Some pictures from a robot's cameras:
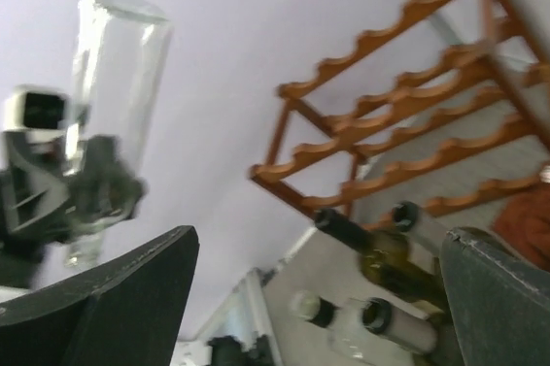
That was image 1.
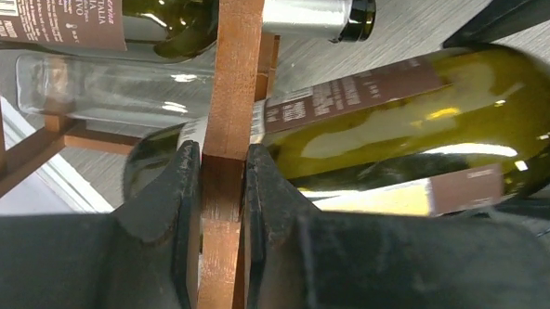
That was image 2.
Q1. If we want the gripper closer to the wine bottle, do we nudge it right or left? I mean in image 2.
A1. Right.

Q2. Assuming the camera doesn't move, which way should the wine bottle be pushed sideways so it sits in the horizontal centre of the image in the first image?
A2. Left.

